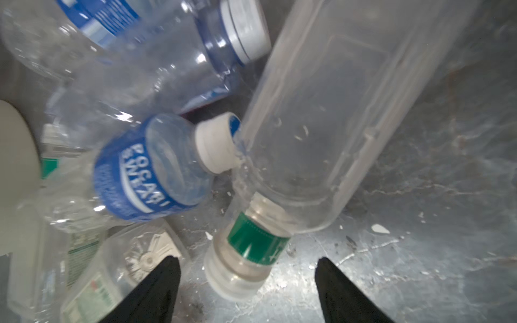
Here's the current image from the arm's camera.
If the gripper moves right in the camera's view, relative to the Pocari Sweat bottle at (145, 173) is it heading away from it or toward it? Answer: Away from it
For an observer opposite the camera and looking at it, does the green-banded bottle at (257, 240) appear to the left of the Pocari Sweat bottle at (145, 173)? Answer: Yes
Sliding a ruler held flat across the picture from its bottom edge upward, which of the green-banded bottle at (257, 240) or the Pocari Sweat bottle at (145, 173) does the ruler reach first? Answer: The green-banded bottle
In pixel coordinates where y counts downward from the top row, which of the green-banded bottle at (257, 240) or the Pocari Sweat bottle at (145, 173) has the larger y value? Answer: The green-banded bottle
